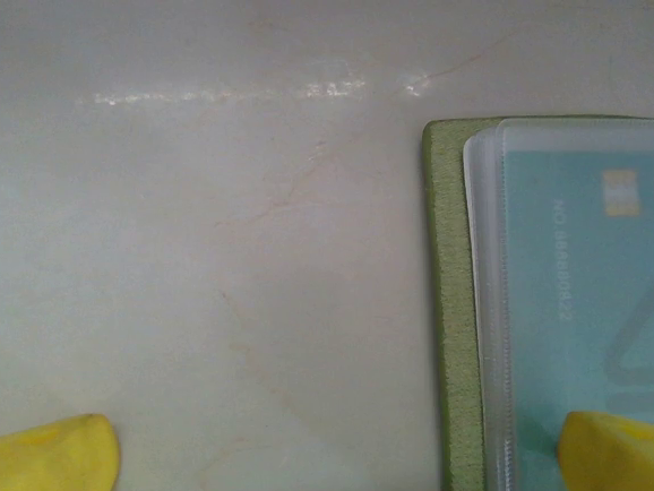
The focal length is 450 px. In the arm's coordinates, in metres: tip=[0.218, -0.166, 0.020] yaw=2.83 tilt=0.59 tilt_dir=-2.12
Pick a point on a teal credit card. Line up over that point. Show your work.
Teal credit card: pixel (596, 221)
Where the gripper would land: (330, 429)
Gap right in the image ≈ 0.061 m
Gap up in the image ≈ 0.046 m
Image right, in the arm's axes = (cos(yaw), sin(yaw)) = (cos(2.83), sin(2.83)) = (-0.952, 0.307)
Image up, in the arm's axes = (-sin(yaw), cos(yaw)) = (-0.307, -0.952)
Move = gap right × image right + gap up × image up = 0.061 × (-0.952, 0.307) + 0.046 × (-0.307, -0.952) = (-0.072, -0.025) m
Target = tip + move = (0.218, -0.166) + (-0.072, -0.025) = (0.146, -0.191) m
Length of the move = √((-0.072)² + (-0.025)²) = 0.076 m
Lined up before moving (within 0.02 m)? 0.076 ≥ 0.02, so no
